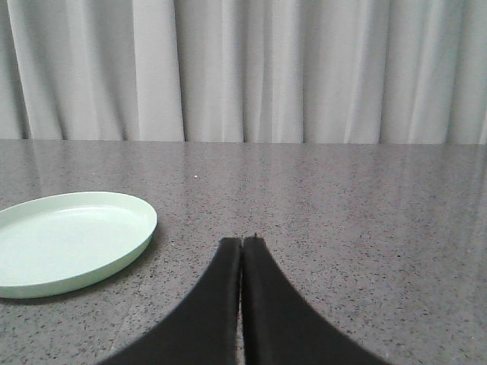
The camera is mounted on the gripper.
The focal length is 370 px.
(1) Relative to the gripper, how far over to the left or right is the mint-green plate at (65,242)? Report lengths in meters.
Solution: Just about 0.174 m to the left.
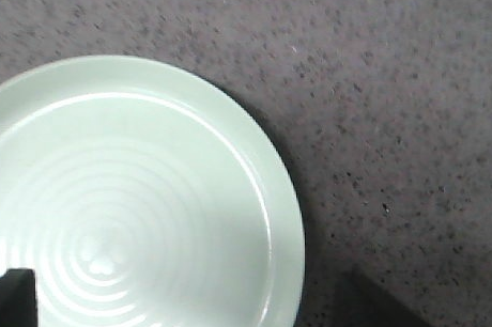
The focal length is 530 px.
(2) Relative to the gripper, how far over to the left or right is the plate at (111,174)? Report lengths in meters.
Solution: Just about 0.036 m to the left.
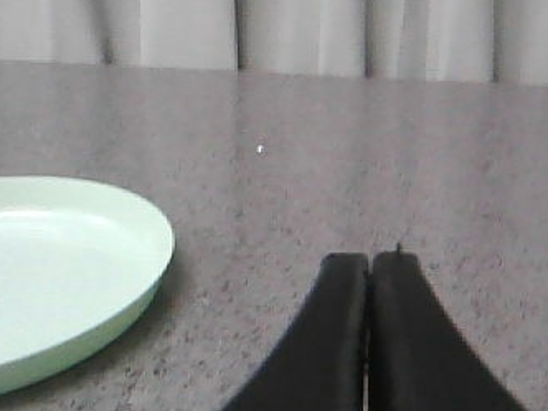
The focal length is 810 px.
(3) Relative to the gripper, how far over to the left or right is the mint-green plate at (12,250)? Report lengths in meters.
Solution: Just about 0.186 m to the left.
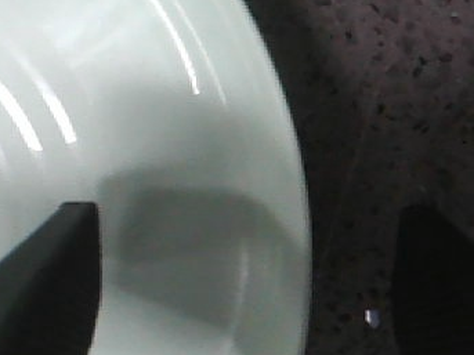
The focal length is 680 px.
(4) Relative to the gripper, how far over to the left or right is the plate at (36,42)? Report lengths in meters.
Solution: Just about 0.040 m to the left.
